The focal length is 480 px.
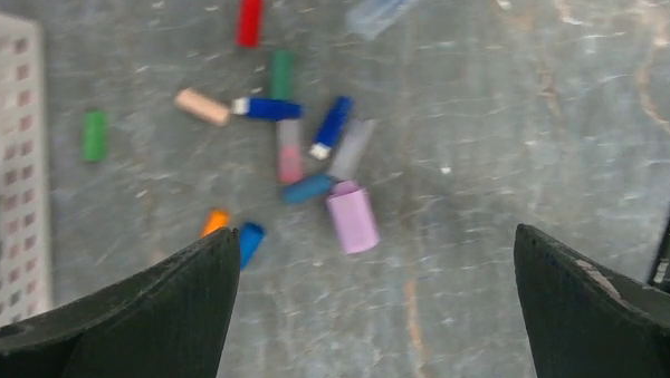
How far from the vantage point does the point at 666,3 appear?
11.15 inches

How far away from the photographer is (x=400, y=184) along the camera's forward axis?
1.043 feet

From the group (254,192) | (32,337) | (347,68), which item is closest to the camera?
(32,337)

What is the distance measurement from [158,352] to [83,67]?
26.8 cm

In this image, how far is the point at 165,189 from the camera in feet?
1.07

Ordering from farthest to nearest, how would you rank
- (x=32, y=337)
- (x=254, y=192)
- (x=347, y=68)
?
1. (x=254, y=192)
2. (x=347, y=68)
3. (x=32, y=337)

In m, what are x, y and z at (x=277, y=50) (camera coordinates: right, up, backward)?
(-0.035, 0.086, -0.302)

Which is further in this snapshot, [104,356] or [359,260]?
[359,260]

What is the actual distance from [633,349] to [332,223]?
0.26 metres

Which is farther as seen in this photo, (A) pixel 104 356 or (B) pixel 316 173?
(B) pixel 316 173

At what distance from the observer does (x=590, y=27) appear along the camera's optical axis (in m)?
0.29

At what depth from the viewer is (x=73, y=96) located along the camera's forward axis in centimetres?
31.6

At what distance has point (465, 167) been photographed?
0.31 m

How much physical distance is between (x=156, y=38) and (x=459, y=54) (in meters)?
0.19

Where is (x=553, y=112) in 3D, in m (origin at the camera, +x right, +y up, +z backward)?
(0.143, 0.050, -0.302)

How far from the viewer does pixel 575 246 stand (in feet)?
1.05

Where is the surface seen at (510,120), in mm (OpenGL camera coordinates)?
(115, 45, -305)

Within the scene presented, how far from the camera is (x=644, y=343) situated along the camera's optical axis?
7.1cm

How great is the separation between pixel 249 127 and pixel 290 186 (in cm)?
4.6

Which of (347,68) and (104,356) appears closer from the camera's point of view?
(104,356)

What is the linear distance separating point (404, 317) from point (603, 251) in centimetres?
14.7

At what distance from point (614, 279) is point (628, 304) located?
0.01m

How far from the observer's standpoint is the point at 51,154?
0.33m
